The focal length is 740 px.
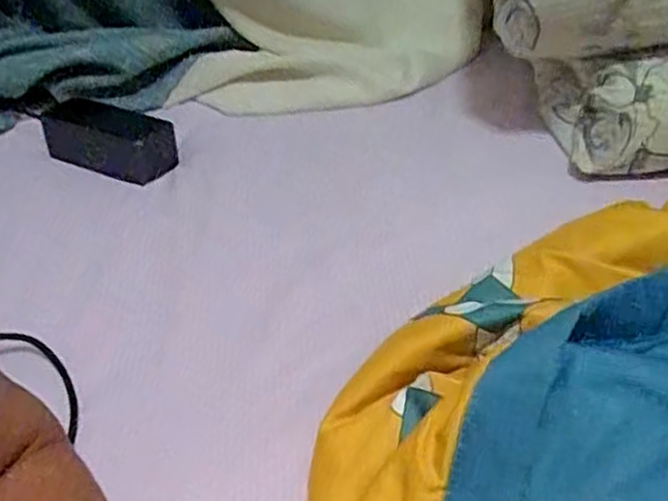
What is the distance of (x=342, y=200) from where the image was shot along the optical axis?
72.3cm

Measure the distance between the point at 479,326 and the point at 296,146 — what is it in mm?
363

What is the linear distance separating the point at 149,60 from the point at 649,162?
1.672 feet

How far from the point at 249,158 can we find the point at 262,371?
0.21m

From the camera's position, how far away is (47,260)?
76.2 cm

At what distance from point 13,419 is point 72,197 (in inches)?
18.04

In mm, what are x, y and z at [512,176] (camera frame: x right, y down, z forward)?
(159, -66, 649)

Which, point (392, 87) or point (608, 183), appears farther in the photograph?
point (392, 87)

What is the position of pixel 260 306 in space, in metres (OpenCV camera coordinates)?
(-0.071, 0.054, 0.719)

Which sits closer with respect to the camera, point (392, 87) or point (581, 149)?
point (581, 149)

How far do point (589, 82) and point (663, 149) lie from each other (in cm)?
8.4

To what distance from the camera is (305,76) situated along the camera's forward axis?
77.2 cm

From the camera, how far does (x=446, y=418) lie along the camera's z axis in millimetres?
394

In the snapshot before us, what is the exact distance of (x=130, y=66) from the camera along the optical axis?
77.1cm

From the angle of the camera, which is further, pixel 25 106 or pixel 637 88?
pixel 25 106

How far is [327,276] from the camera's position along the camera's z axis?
707mm

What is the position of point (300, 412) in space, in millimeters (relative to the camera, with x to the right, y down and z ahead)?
(-32, 155, 709)

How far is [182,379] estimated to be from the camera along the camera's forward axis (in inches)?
29.10

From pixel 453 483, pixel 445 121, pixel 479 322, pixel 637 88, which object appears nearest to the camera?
pixel 453 483

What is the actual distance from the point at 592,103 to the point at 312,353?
1.105ft

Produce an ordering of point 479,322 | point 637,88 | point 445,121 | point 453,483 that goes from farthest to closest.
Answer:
point 445,121 → point 637,88 → point 479,322 → point 453,483

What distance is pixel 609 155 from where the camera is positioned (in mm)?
598

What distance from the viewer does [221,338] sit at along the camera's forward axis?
725 millimetres
